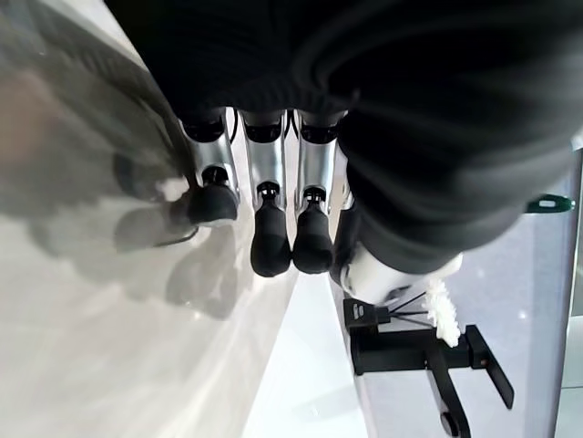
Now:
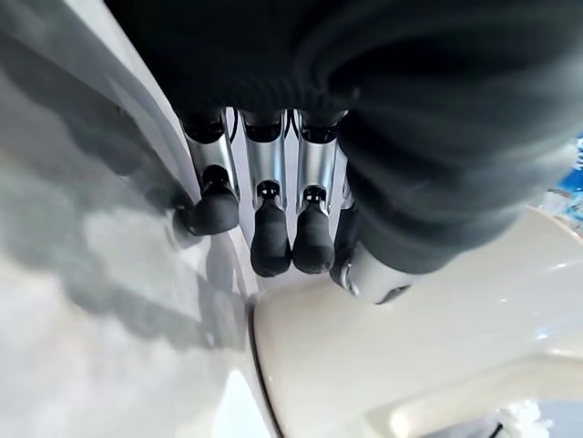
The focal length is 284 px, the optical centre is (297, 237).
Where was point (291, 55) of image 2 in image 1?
on the gripper
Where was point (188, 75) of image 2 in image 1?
on the gripper
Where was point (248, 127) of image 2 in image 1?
on the gripper
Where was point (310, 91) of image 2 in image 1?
on the gripper
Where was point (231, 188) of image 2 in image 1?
on the gripper
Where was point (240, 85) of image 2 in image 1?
on the gripper
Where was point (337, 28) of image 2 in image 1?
on the gripper
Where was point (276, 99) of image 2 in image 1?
on the gripper
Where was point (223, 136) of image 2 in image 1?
on the gripper
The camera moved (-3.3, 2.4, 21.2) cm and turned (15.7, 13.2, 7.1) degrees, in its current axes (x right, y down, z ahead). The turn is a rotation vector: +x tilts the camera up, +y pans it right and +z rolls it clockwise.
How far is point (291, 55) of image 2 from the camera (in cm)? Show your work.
In image 1: it moves with the camera, so can't triangulate
Depth by eye ≈ 6.0 cm
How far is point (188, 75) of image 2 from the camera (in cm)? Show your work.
In image 1: it moves with the camera, so can't triangulate
Depth by eye ≈ 7.3 cm
